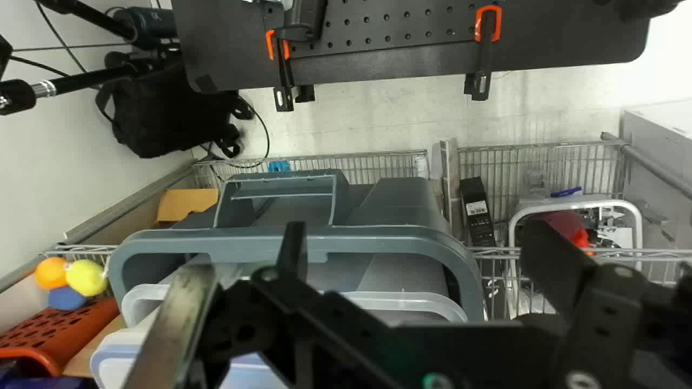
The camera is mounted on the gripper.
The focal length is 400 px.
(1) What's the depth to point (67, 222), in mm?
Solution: ~1025 millimetres
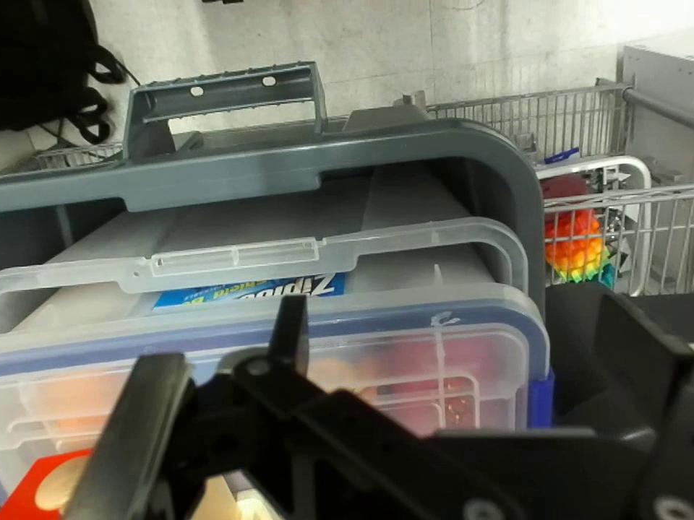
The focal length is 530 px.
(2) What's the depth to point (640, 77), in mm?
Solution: ~1144 millimetres
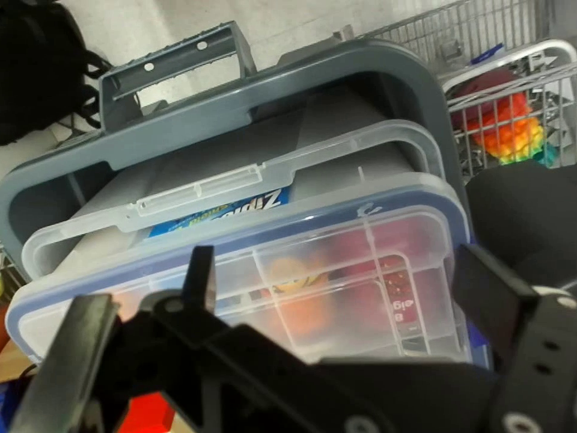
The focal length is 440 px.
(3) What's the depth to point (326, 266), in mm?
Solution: ~334 millimetres
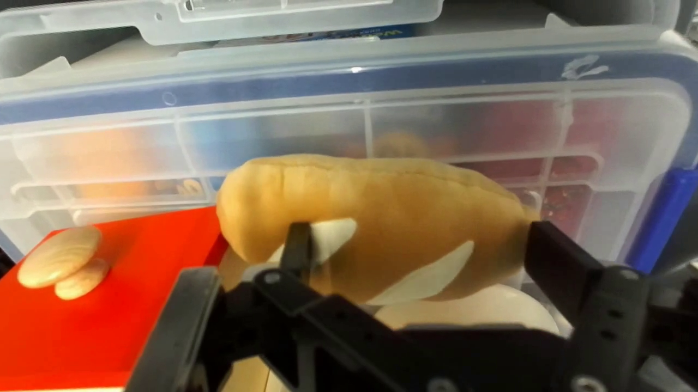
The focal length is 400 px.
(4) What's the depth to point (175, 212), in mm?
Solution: ~210 millimetres
